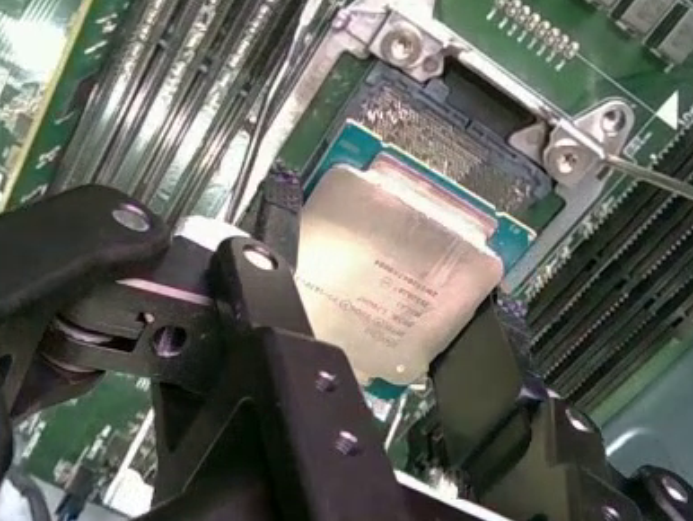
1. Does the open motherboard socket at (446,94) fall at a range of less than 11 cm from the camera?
No.
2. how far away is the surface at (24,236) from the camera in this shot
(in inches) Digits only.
3.5
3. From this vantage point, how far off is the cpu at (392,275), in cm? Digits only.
14.5
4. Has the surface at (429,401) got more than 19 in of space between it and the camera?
No.
